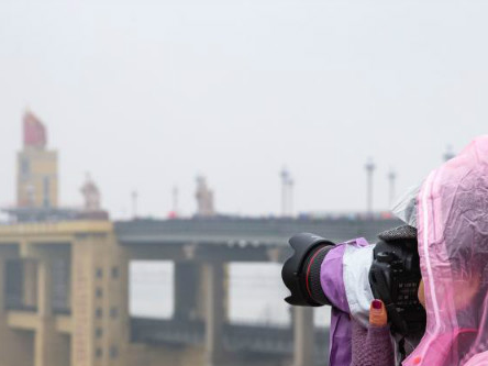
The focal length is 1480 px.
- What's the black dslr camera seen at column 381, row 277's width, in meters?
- 0.17 m
